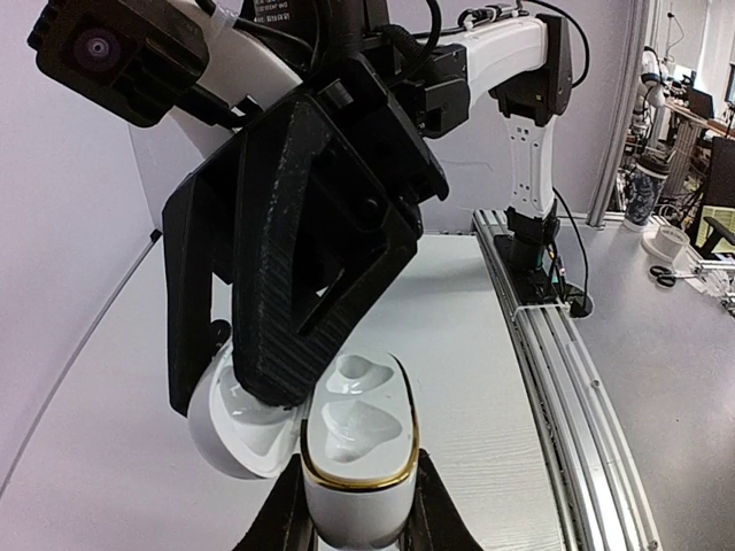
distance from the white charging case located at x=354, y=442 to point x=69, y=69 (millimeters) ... 128
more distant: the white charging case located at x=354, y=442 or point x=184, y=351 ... point x=184, y=351
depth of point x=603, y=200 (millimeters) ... 773
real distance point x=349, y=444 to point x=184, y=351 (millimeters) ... 53
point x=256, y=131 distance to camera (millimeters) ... 103
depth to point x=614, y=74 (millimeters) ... 613
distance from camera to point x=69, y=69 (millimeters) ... 86
